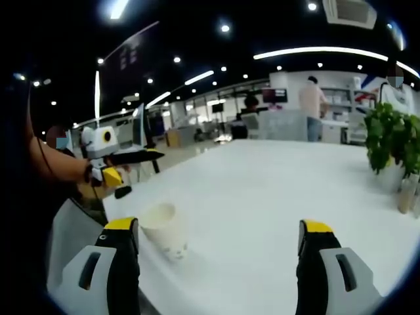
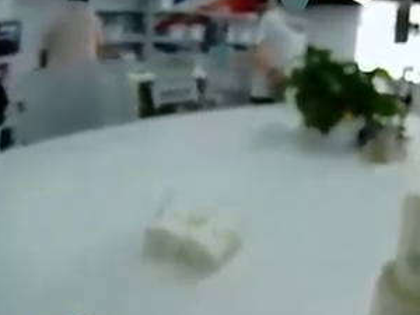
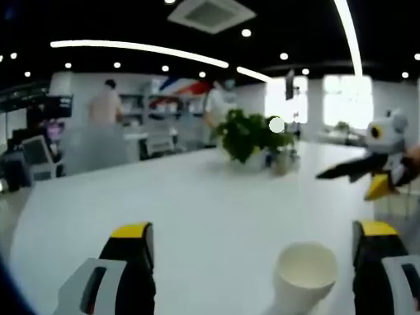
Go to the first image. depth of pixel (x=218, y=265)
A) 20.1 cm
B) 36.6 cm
A) 20.1 cm
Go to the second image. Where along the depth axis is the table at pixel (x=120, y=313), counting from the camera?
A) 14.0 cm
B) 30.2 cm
B) 30.2 cm
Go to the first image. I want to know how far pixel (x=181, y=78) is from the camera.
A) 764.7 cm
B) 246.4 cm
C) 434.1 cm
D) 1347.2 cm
C) 434.1 cm
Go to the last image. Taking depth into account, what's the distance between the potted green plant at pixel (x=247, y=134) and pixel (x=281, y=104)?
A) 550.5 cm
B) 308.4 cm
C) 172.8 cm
A) 550.5 cm
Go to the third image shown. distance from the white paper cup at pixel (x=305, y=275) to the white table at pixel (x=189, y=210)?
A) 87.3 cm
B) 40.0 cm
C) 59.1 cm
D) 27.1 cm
B) 40.0 cm
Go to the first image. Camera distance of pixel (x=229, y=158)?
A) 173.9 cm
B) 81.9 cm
B) 81.9 cm
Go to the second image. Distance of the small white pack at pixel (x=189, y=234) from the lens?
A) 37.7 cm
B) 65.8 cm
A) 37.7 cm
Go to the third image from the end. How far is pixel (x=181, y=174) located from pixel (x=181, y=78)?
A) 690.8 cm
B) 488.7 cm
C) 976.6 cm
B) 488.7 cm
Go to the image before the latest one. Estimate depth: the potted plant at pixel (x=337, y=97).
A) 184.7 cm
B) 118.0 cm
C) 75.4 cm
C) 75.4 cm
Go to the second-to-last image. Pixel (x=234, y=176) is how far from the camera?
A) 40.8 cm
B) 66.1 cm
B) 66.1 cm
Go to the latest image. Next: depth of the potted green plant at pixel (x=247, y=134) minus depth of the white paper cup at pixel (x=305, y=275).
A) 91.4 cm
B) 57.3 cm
B) 57.3 cm
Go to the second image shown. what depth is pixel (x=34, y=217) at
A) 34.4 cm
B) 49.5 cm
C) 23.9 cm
B) 49.5 cm
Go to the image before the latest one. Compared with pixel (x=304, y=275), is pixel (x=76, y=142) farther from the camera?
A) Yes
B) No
A) Yes
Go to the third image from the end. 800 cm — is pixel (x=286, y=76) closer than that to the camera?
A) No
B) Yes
B) Yes
